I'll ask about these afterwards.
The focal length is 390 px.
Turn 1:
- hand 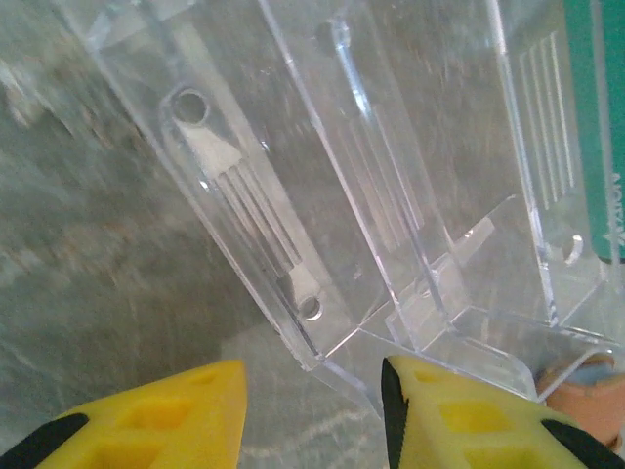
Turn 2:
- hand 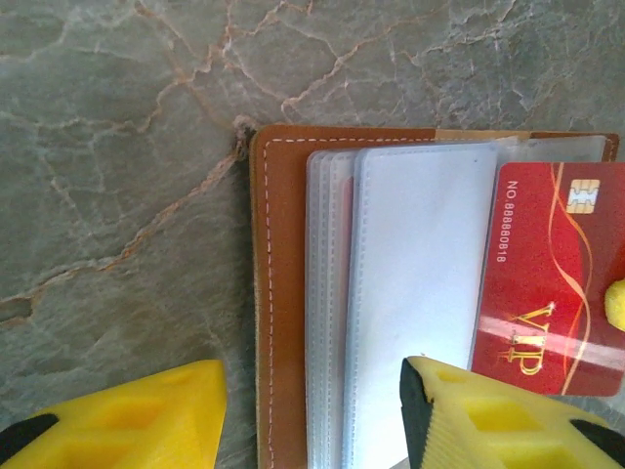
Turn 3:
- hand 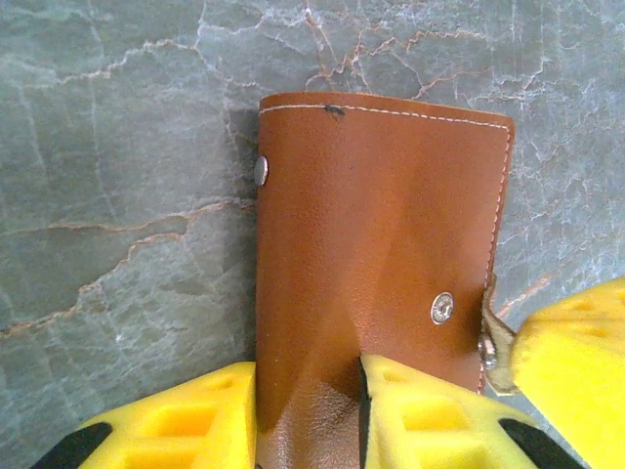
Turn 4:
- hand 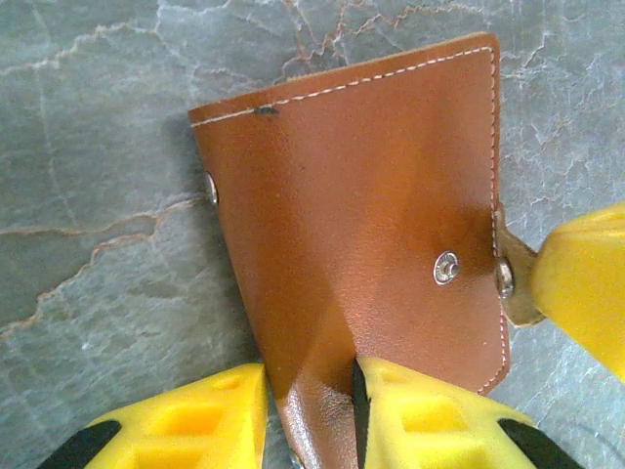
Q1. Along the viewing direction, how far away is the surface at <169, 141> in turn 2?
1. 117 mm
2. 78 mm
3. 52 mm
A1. 2.

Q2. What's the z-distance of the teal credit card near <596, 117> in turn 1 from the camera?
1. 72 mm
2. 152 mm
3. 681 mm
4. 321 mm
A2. 2.

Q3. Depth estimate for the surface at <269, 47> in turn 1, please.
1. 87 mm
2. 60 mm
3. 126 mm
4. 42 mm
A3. 1.

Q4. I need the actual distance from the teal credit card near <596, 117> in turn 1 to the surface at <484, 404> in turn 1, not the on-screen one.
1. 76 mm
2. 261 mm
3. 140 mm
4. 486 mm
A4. 3.

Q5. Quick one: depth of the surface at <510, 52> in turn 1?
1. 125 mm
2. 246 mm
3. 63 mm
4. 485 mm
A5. 1.

